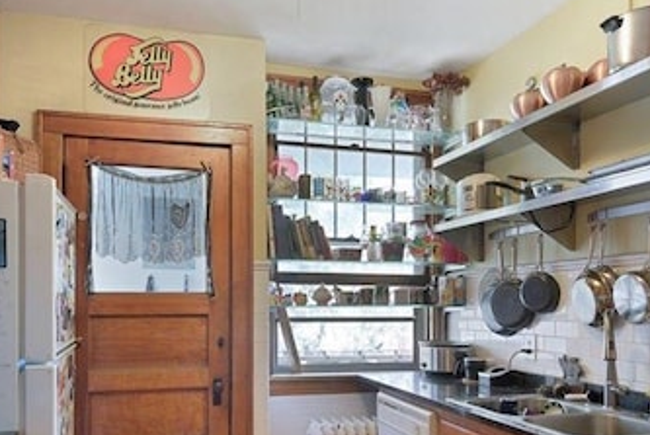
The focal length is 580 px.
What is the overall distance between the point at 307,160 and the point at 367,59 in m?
0.67

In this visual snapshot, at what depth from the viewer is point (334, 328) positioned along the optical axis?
3.51 metres

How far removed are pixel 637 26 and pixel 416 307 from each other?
1932mm

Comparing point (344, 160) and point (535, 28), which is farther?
point (344, 160)

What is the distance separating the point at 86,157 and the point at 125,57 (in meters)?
0.54

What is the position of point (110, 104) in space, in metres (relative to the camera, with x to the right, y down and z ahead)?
(-1.09, -0.56, 3.00)

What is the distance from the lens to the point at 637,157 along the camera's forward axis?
7.69ft

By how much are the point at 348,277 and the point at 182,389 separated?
1.20 meters

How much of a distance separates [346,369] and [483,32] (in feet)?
6.61

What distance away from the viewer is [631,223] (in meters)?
2.43

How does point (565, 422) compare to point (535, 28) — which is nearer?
point (565, 422)

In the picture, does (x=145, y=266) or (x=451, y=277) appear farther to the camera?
(x=451, y=277)

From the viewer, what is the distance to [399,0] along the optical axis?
287 centimetres

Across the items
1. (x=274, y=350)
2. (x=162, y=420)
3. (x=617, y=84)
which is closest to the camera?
(x=617, y=84)

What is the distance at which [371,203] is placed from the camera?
355 centimetres

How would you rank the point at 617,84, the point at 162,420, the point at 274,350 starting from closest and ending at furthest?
1. the point at 617,84
2. the point at 162,420
3. the point at 274,350

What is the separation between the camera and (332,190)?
349 centimetres

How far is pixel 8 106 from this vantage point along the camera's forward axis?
2877 mm

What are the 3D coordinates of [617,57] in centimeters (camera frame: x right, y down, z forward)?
(105, -56, 222)

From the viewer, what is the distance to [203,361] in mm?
2964

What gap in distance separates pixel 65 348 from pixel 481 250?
2.24 meters

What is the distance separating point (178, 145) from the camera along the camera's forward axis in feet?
10.1

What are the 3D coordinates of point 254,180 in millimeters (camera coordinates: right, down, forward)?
(-380, -185, 3156)
